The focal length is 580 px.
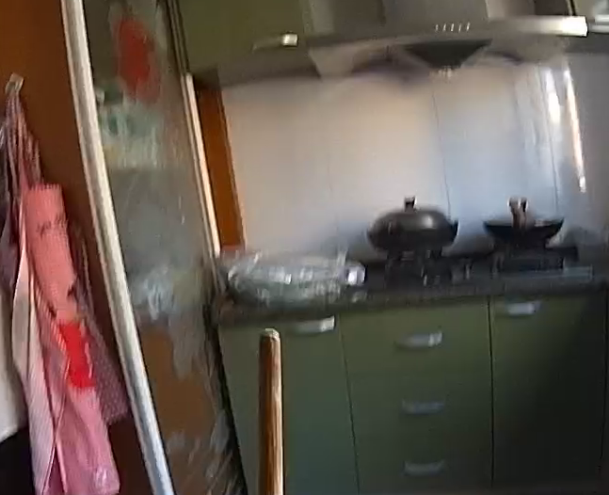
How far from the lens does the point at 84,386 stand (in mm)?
1268

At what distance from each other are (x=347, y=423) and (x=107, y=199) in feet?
3.531

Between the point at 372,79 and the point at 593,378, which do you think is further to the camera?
the point at 372,79

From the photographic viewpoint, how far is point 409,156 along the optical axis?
2.255 metres

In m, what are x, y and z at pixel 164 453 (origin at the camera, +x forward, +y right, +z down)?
(1.374, -0.357, 0.514)

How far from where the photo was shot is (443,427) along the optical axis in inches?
71.02

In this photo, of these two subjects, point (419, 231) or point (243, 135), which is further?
point (243, 135)

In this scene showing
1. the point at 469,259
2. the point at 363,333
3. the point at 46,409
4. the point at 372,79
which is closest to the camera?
the point at 46,409

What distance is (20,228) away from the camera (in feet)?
4.217

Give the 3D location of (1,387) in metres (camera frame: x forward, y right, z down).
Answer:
(1.232, -0.729, 0.307)

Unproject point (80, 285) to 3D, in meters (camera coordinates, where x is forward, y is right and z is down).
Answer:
(1.314, -0.531, 0.076)

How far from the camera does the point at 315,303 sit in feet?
6.036

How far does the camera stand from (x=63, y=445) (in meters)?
1.231

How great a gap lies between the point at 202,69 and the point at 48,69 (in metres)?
0.734

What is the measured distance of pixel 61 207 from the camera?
131.5 centimetres

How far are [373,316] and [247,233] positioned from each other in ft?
2.548

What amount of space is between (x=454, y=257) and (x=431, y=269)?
0.161m

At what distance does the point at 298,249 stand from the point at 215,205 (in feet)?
1.295

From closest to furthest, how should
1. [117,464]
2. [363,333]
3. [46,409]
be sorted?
[46,409] → [117,464] → [363,333]

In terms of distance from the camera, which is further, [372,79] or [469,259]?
[372,79]

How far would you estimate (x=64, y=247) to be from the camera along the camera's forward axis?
1.301m

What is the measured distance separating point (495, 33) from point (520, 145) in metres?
0.594

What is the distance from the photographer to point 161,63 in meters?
1.826
